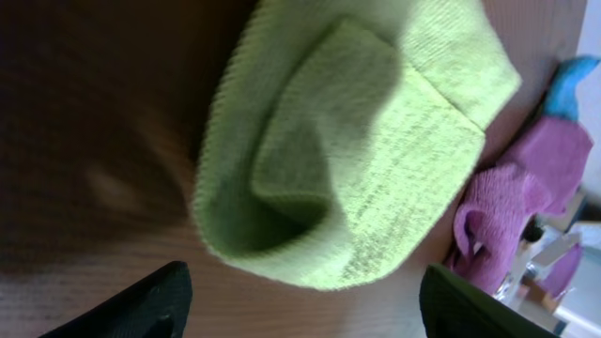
**Question:** Give the distance from the end effector fingertips to the purple cloth @ (527,187). Tell me briefly.
**Answer:** The purple cloth @ (527,187) sits 0.40 m from the gripper's fingertips.

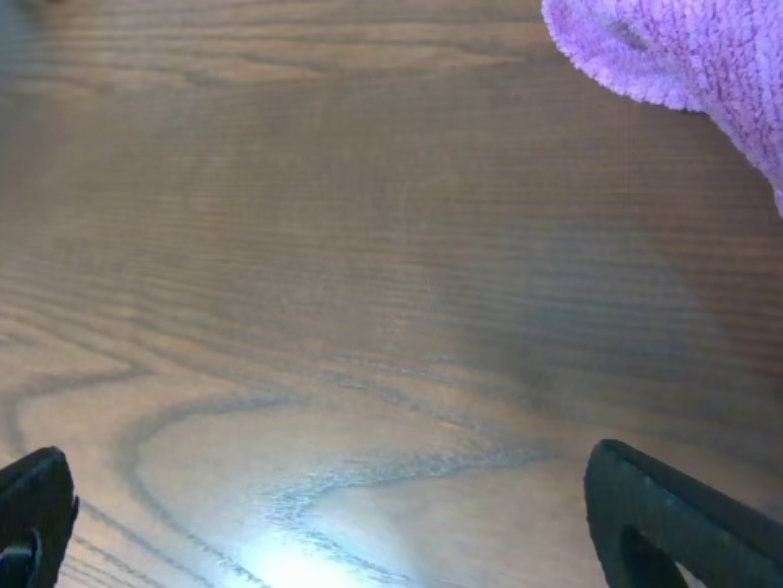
**Question:** Give the distance from the end effector fingertips to the purple cloth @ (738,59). Tell me briefly.
**Answer:** The purple cloth sits 0.17 m from the gripper's fingertips.

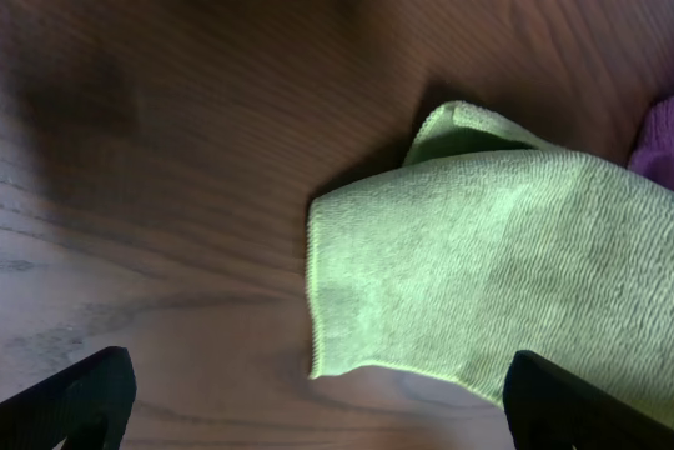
**Question:** Give the distance from the end effector fingertips to the purple cloth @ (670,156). Tell me briefly.
**Answer:** The purple cloth sits 0.40 m from the gripper's fingertips.

